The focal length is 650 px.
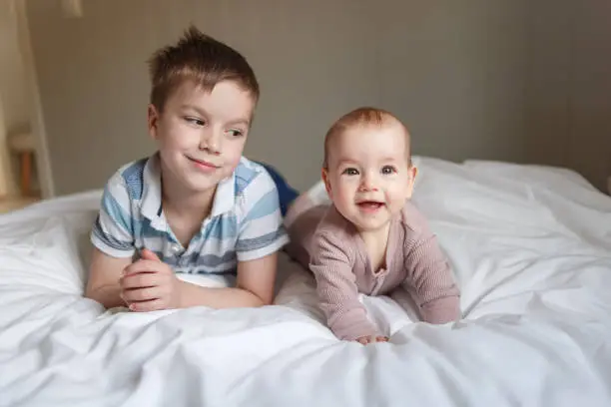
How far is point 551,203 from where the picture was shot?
1261 mm

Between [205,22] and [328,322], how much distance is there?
120 cm

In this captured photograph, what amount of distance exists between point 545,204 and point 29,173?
63.4 inches

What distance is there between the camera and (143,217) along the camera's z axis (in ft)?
3.28

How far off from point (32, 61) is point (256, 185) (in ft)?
4.28

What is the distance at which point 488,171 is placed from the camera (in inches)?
55.5

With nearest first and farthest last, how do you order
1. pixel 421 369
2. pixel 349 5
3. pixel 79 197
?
1. pixel 421 369
2. pixel 79 197
3. pixel 349 5

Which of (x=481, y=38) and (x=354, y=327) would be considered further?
(x=481, y=38)

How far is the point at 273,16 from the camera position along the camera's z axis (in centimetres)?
176

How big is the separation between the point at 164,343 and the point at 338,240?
0.31 m

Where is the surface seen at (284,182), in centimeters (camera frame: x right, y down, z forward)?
(-4, -4, 129)

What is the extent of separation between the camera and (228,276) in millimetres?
1086

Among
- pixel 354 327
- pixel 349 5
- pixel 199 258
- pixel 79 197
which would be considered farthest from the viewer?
pixel 349 5

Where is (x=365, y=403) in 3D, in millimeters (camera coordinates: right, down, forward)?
(60, 200, 649)

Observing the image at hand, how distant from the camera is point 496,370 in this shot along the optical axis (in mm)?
678

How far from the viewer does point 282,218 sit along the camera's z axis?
109cm

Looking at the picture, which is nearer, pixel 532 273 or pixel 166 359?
pixel 166 359

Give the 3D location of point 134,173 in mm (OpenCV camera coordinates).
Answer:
(-269, -48, 1021)

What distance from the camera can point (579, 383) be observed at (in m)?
0.67

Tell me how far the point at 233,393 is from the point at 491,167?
0.94 m

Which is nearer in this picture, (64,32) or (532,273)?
(532,273)

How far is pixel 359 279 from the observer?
3.19 feet

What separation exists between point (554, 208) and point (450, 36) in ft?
2.04
